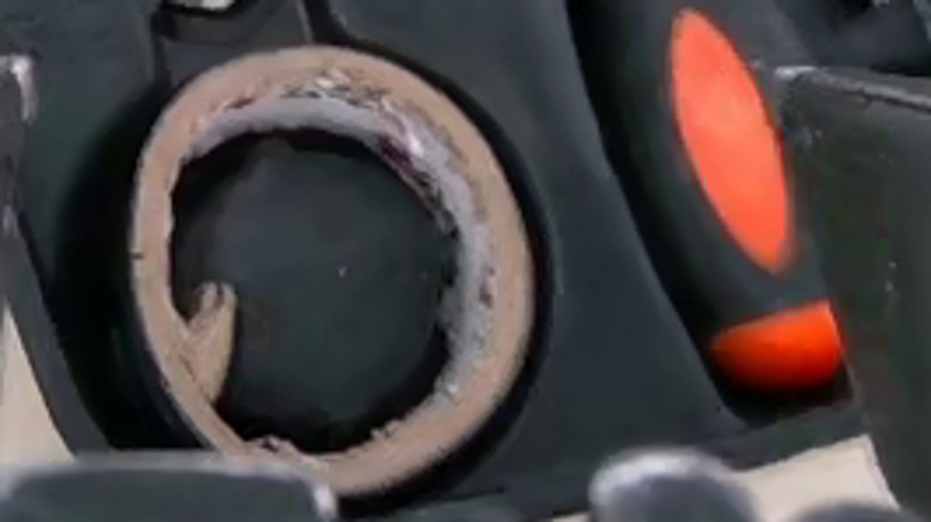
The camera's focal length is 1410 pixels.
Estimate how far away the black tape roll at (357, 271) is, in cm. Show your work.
Actual size: about 4.8 cm
Endpoints: (131, 271), (533, 271)
Size in the image = 533 - 131 = 402 px
Depth = focal length * actual size / size in the image = 1410 * 4.8 / 402 = 16.8 cm
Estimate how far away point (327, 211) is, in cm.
17.7
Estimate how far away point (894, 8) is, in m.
0.192
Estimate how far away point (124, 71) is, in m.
0.178
